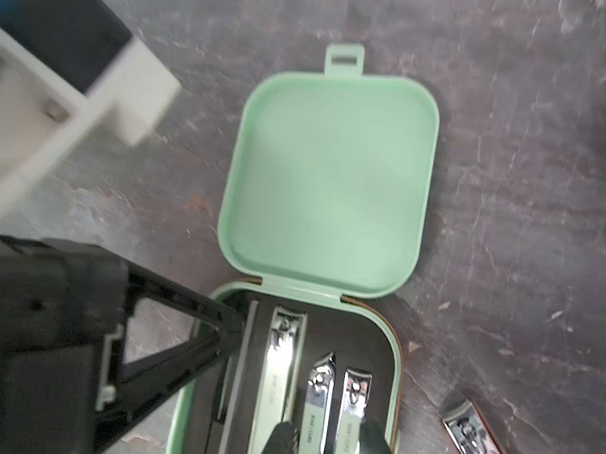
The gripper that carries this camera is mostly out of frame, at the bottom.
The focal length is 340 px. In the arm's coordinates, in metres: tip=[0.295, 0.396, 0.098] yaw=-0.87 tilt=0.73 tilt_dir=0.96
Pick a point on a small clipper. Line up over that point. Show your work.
Small clipper: at (358, 380)
Spot straight below the gripper: (365, 405)
Gap right in the picture ~ -0.003 m
Gap up in the picture ~ 0.012 m
Picture right, in the arm's axes = (cos(yaw), sin(yaw)) = (cos(-0.87), sin(-0.87)) = (0.645, -0.764)
Picture up, in the arm's axes = (-sin(yaw), cos(yaw)) = (0.764, 0.645)
Move = gap right * picture right + gap up * picture up = -0.003 * (0.645, -0.764) + 0.012 * (0.764, 0.645) = (0.007, 0.010) m
Target = tip + move = (0.295, 0.396) + (0.007, 0.010) = (0.302, 0.406) m
Length of the move = sqrt(0.007**2 + 0.010**2) = 0.012 m
Lined up before the move (within 0.02 m)? 0.012 < 0.02, so yes
